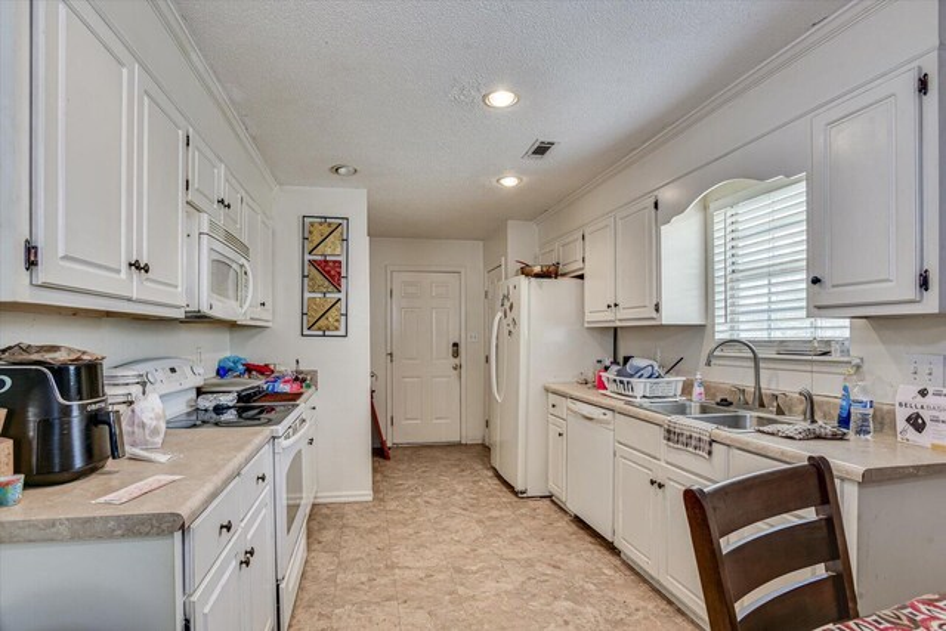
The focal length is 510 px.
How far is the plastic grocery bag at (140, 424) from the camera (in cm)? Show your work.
Opposite edges: (144, 394), (144, 449)
Actual span ≈ 16.5 cm
Span in pixels = 449 − 394 = 55 px
Depth = focal length × actual span / span in pixels = 510 × 16.5 / 55 = 153.0 cm
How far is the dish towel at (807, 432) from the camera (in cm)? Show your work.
Opposite edges: (756, 431), (848, 431)
Actual span ≈ 32.7 cm
Span in pixels = 848 − 756 = 92 px
Depth = focal length × actual span / span in pixels = 510 × 32.7 / 92 = 181.3 cm
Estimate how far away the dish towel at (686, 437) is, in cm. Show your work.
Opposite edges: (663, 428), (713, 442)
Actual span ≈ 21.8 cm
Span in pixels = √((713 − 663)² + (442 − 428)²) = 52 px
Depth = focal length × actual span / span in pixels = 510 × 21.8 / 52 = 213.8 cm
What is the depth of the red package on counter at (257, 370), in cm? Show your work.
Opposite edges: (244, 368), (275, 370)
Actual span ≈ 19.7 cm
Span in pixels = √((275 − 244)² + (370 − 368)²) = 31 px
Depth = focal length × actual span / span in pixels = 510 × 19.7 / 31 = 324.1 cm
